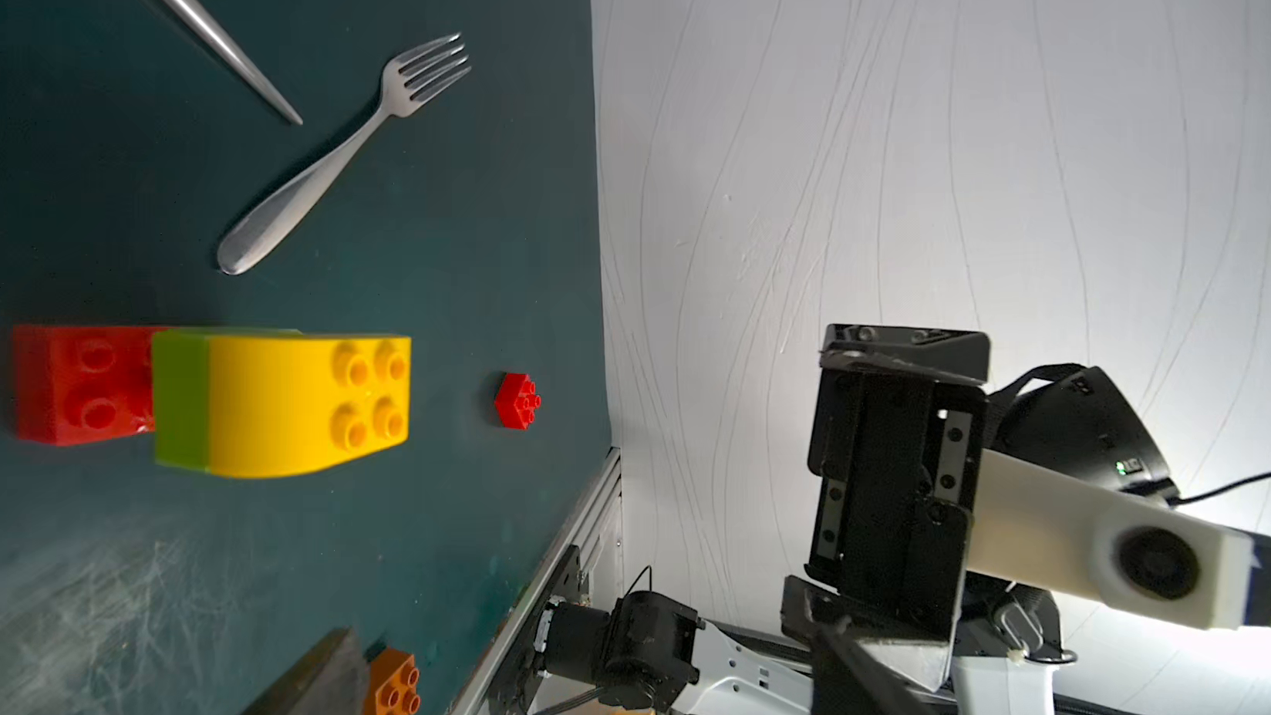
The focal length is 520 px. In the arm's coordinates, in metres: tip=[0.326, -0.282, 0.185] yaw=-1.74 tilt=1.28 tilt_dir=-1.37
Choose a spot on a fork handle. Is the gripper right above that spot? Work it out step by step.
Fork handle: at (268, 224)
Going straight down, the gripper lands at: (13, 533)
Offset right in the image ≈ 0.085 m
Offset up in the image ≈ 0.093 m
Image right, in the arm's axes = (cos(yaw), sin(yaw)) = (cos(-1.74), sin(-1.74)) = (-0.168, -0.986)
Image up, in the arm's axes = (-sin(yaw), cos(yaw)) = (0.986, -0.168)
Move = offset right × image right + offset up × image up = 0.085 × (-0.168, -0.986) + 0.093 × (0.986, -0.168) = (0.077, -0.099) m
Target = tip + move = (0.326, -0.282) + (0.077, -0.099) = (0.403, -0.381) m
Length of the move = √(0.077² + (-0.099)²) = 0.125 m
Lined up (within 0.02 m)? 0.125 ≥ 0.02, so no
